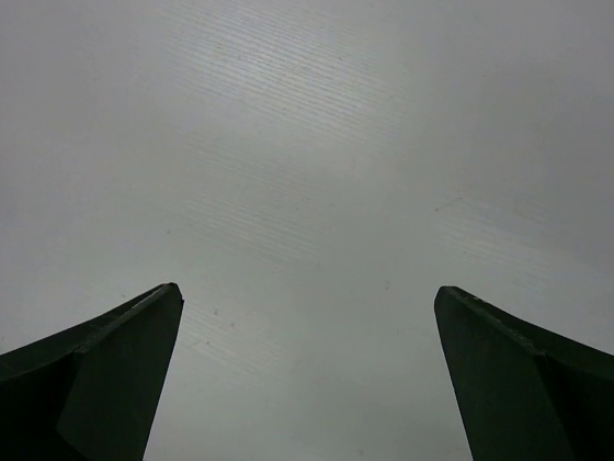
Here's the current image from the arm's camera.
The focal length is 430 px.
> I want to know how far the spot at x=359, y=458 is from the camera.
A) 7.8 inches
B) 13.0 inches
B)
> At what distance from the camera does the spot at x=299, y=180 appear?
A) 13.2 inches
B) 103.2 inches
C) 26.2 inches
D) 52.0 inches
A)
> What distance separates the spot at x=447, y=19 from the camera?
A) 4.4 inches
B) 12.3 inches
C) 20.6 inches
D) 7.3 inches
B)
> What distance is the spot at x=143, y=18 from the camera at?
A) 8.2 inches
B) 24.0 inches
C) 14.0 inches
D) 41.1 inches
C)
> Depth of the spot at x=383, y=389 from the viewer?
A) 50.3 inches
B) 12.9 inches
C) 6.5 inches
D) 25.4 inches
B)
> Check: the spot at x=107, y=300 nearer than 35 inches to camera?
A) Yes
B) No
A)
